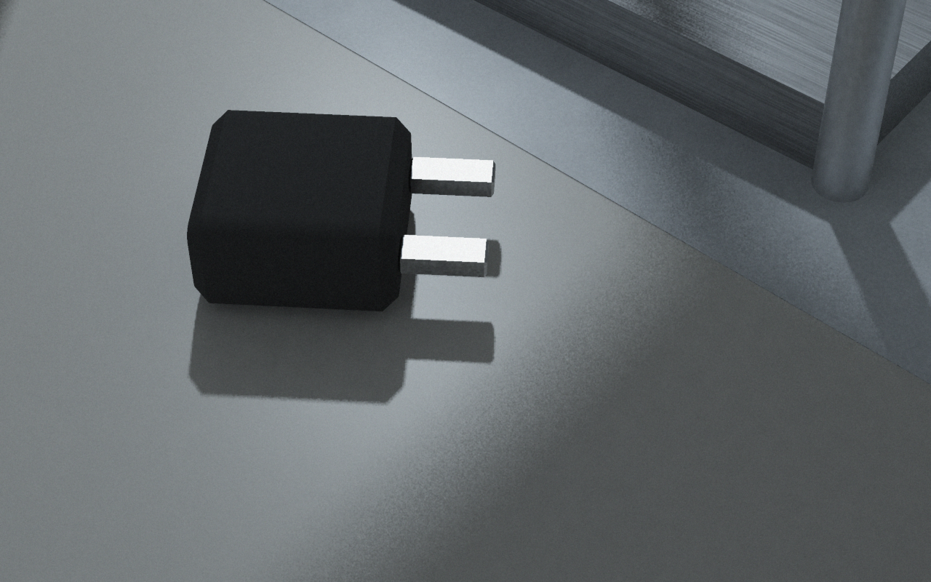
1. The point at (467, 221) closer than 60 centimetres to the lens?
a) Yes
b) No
a)
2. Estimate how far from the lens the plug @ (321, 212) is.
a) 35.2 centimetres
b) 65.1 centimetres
a)
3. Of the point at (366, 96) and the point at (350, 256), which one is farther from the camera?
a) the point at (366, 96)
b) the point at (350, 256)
a)
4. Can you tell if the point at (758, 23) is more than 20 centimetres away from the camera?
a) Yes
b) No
a)
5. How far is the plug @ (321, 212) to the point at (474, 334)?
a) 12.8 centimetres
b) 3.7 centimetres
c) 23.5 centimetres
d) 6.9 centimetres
b)
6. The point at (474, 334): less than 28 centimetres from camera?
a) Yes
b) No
b)
